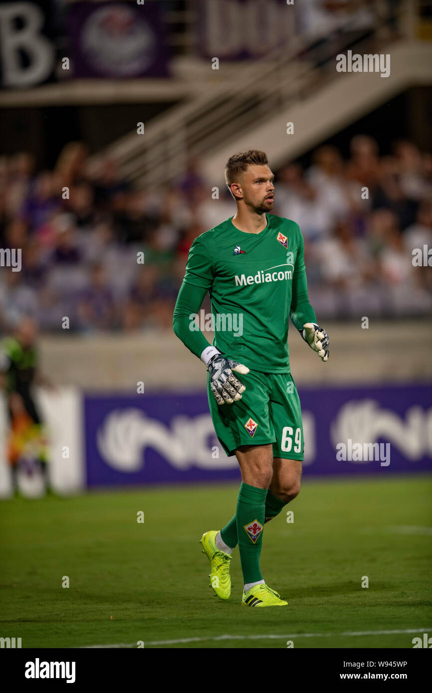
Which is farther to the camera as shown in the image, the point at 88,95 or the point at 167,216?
the point at 88,95

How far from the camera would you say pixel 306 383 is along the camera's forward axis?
14023 millimetres

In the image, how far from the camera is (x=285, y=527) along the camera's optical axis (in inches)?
374

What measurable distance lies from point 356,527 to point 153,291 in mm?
5753

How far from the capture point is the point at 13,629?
5172mm

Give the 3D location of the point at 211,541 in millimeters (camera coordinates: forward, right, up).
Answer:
(5898, -28, -1134)

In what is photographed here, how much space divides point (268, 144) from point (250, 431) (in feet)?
40.2

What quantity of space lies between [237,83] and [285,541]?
10.3m

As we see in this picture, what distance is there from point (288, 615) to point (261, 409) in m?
1.07

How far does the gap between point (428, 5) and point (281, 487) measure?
13821mm

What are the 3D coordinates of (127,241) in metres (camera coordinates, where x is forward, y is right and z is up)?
(14.30, -1.24, 1.48)

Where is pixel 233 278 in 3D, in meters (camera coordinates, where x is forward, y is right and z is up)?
(5.53, 0.09, 0.37)

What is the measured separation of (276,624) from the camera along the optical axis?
494 cm

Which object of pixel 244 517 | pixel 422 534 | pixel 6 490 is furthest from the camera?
pixel 6 490

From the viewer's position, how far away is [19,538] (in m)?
9.20

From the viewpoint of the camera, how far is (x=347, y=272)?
1408 centimetres

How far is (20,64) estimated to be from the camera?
1692 cm

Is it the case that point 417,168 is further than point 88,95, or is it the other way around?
point 88,95

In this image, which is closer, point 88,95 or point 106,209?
point 106,209

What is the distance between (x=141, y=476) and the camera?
42.1ft

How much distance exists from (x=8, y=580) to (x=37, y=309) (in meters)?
7.42

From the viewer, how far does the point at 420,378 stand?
14.3 meters

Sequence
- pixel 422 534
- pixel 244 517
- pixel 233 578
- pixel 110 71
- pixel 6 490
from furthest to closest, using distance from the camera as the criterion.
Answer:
1. pixel 110 71
2. pixel 6 490
3. pixel 422 534
4. pixel 233 578
5. pixel 244 517
